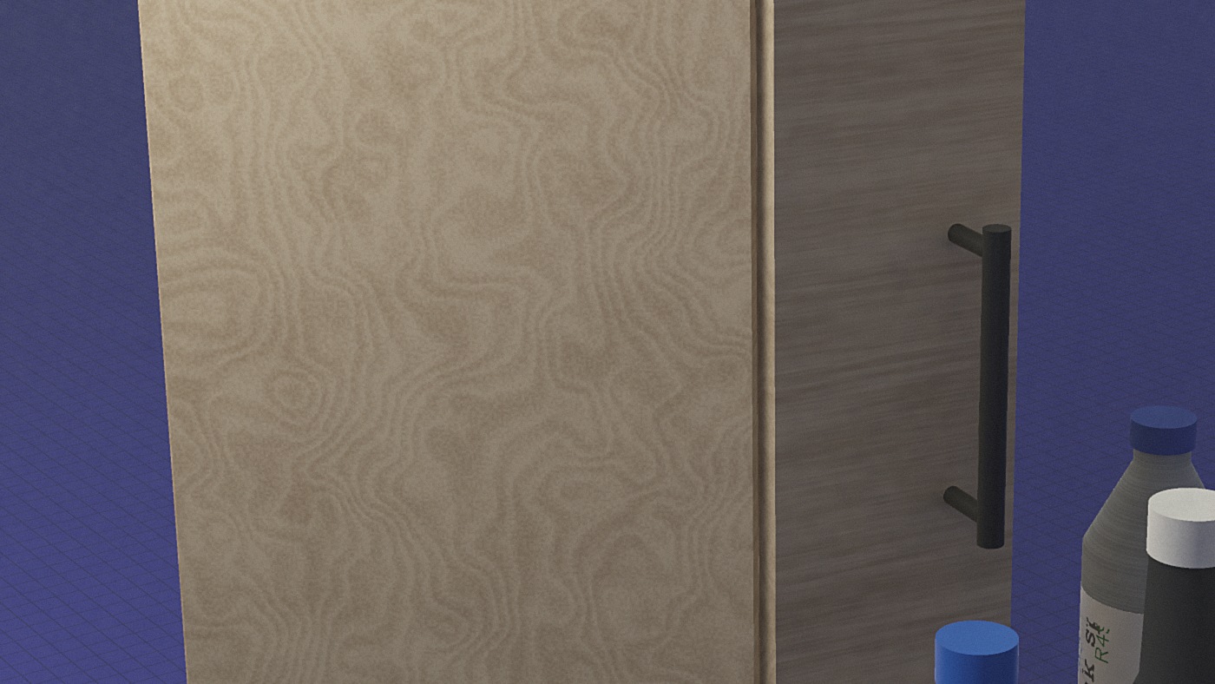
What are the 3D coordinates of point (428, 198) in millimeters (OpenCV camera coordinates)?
(-69, -55, 1176)

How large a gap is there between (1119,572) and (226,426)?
0.421 meters

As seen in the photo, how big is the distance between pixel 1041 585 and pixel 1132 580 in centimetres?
34.3

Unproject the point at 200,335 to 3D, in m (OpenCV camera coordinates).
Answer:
(-0.162, -0.003, 1.210)

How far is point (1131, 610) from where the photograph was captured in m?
1.382

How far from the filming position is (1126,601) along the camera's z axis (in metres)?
1.382

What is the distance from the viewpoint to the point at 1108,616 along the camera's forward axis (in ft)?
4.562

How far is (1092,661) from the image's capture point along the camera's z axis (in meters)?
1.407

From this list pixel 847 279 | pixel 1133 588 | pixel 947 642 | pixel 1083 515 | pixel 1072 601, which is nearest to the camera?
pixel 947 642

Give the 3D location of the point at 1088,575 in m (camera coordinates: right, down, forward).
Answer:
(0.221, 0.107, 1.398)

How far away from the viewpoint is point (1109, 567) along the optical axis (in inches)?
54.45

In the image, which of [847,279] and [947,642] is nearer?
[947,642]

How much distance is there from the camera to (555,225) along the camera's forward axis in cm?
117.1

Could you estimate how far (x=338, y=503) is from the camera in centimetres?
122.4

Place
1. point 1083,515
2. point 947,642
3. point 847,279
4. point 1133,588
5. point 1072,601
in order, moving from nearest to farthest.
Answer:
point 947,642
point 847,279
point 1133,588
point 1072,601
point 1083,515

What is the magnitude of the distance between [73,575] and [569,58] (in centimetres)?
72.1

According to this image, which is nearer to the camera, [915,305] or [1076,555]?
[915,305]

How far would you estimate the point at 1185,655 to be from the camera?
1.034 metres

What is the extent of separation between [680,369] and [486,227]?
0.093 metres

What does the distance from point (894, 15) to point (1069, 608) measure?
2.035 ft

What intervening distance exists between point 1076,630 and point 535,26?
0.647m

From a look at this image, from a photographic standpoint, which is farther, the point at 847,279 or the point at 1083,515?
the point at 1083,515

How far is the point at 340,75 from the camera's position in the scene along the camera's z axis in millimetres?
1165
